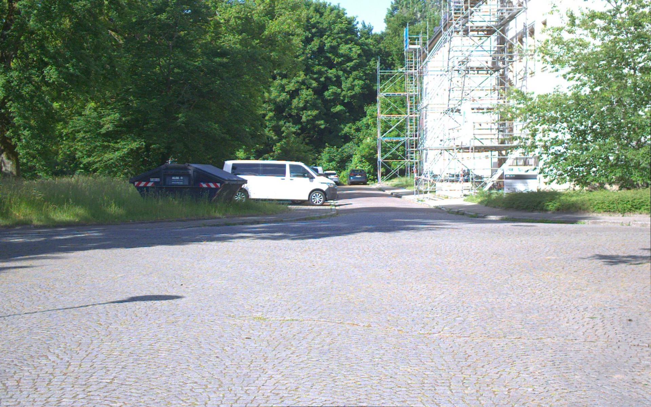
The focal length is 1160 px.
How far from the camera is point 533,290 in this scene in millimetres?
13957

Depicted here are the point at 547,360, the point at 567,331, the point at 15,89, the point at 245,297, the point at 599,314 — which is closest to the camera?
the point at 547,360

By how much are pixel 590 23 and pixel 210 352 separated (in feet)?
122

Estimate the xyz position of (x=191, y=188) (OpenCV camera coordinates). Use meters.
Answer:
(-4.18, -0.35, 36.84)

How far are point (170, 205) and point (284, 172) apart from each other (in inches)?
626

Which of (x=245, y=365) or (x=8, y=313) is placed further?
(x=8, y=313)

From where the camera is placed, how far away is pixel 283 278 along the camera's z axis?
600 inches

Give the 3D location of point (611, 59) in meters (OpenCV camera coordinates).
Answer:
(9.66, -4.66, 38.96)

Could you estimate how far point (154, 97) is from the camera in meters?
65.3

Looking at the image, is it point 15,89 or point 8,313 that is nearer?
point 8,313

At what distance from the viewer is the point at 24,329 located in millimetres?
10849

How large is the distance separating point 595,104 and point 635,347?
97.6ft

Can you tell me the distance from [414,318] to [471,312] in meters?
0.77

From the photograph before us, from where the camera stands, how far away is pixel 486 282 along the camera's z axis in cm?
1489

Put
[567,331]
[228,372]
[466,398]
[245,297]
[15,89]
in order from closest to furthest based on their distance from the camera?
[466,398] < [228,372] < [567,331] < [245,297] < [15,89]

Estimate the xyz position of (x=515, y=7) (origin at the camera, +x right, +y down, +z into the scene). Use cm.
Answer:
(946, -935, 5718)

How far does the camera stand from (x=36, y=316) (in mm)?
11825

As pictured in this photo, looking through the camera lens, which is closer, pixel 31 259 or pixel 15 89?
pixel 31 259

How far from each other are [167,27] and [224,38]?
1150 centimetres

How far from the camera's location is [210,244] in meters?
21.6

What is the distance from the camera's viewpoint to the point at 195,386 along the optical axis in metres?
8.07

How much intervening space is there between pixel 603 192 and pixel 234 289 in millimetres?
24214

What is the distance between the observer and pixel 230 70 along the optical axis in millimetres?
66503
